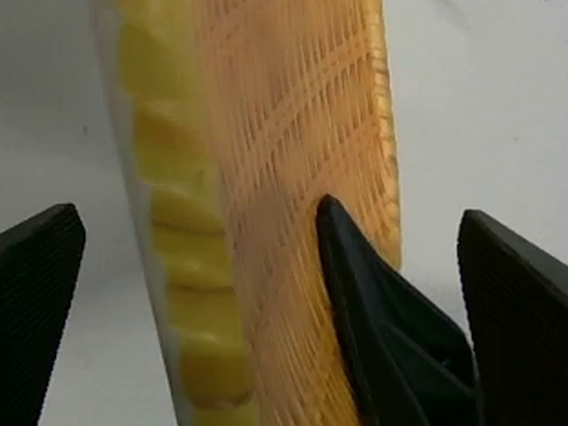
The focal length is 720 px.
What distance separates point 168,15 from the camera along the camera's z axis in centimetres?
8.2

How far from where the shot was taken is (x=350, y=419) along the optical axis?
204 mm

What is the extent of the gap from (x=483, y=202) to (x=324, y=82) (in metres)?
0.400

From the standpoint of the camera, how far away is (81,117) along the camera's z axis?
295mm

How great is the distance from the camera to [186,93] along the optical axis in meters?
0.086

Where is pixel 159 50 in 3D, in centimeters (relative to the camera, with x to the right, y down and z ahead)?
(-1.5, -1.9, 8.3)

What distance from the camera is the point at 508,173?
59.7 cm

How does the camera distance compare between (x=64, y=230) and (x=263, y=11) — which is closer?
(x=64, y=230)

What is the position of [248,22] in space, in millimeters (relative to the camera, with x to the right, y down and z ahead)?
(-8, -43, 157)

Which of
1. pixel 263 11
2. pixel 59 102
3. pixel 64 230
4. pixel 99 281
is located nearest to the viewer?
pixel 64 230

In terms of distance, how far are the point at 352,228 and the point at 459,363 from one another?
0.061 metres

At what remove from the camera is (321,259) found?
216 mm

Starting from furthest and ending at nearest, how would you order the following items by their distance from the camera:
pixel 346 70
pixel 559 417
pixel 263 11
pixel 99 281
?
pixel 99 281 > pixel 346 70 > pixel 263 11 > pixel 559 417

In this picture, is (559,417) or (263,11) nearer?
(559,417)

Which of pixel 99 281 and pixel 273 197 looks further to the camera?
pixel 99 281

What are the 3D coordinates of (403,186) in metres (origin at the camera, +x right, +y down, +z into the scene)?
(0.081, -0.019, 0.487)

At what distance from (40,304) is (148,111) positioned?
59 millimetres

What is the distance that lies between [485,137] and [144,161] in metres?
0.493

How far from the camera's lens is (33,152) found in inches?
11.25

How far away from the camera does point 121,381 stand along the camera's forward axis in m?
0.369

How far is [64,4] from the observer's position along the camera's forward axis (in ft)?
0.886

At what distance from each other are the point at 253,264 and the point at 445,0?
33.8cm

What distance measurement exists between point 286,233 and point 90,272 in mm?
169
